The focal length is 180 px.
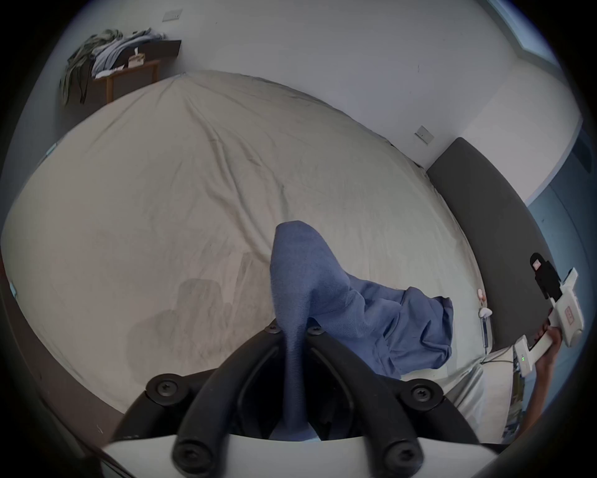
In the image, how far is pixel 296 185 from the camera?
1.155 ft

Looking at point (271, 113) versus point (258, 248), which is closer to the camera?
point (258, 248)

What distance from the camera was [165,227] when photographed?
0.653ft

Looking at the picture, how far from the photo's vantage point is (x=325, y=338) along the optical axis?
0.08 m

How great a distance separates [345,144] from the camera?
0.63 metres

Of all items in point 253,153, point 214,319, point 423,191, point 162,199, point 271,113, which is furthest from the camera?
point 423,191

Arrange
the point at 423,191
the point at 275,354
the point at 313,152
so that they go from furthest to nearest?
the point at 423,191, the point at 313,152, the point at 275,354

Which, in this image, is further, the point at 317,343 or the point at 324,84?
the point at 324,84

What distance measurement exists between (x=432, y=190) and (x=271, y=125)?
3.849ft

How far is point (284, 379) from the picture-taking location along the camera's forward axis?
7.5 cm

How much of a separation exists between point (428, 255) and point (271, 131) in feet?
1.98

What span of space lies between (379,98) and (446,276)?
1.21 meters

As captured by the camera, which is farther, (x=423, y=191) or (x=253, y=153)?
(x=423, y=191)

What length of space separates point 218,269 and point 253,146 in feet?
0.99

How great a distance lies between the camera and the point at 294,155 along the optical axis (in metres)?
0.42

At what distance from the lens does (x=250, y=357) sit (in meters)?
0.06

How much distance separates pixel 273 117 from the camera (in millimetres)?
515

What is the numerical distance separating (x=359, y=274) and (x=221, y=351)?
0.804 ft

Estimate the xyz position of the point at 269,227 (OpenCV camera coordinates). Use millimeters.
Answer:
(-45, -20, 268)

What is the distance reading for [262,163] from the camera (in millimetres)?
348

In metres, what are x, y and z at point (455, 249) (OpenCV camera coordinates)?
(0.739, 0.044, 0.624)

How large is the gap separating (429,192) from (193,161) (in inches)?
47.85

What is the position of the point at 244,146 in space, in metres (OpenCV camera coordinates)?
(-0.125, -0.214, 0.357)
